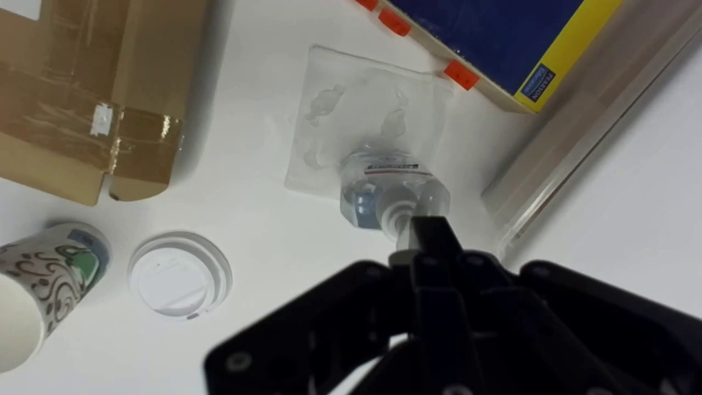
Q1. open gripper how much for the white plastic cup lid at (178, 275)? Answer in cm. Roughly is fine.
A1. 9 cm.

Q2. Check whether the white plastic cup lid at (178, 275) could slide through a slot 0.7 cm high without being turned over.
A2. No.

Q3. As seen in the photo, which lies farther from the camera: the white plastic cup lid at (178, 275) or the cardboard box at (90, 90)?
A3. The white plastic cup lid.

